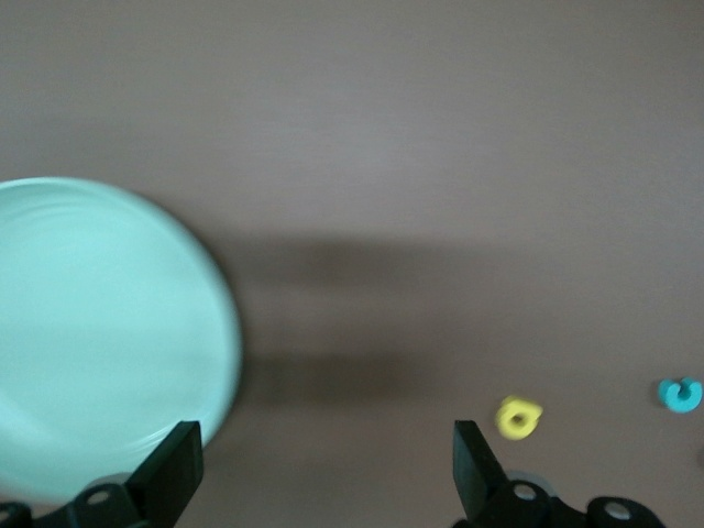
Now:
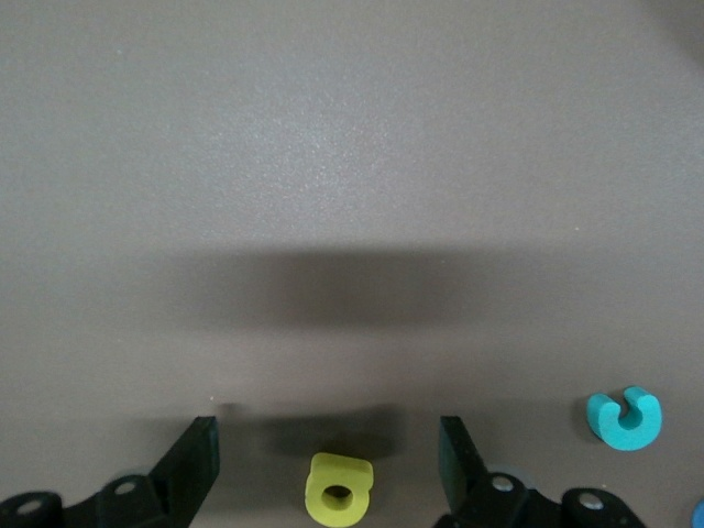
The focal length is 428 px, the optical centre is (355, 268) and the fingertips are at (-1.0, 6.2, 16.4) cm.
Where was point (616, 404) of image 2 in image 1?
[677, 385]
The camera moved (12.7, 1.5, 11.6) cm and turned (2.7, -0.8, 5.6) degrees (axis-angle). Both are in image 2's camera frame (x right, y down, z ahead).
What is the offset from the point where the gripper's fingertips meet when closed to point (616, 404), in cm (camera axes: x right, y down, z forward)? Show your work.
Same point in image 1: (677, 385)
Lens distortion: small
Corrected for the turn = (677, 385) rotated by (-2.7, 0.8, -5.6) degrees = (702, 375)
Disparity in x = 702 - 616 = 86 px
Pixels from centre = 702 - 355 = 347 px
Depth = (focal length * move right - pixels from centre * move ahead) / disparity = (428 * 12.7 - 347 * 11.6) / 86 = (5435.6 - 4025.2) / 86 = 1410.4 / 86 = 16.4 cm
Right of the camera = (x - centre x) * depth / focal length = (616 - 355) * 16.4 / 428 = 10.0 cm
Down from the camera = (y - centre y) * depth / focal length = (404 - 268) * 16.4 / 428 = 5.2 cm
Offset = (right, down, depth) - fingertips = (10.0, 5.2, 16.4) - (-1.0, 6.2, 16.4) = (11.0, -1.0, 0.0) cm
If I closed now, would that point be between the fingertips? no
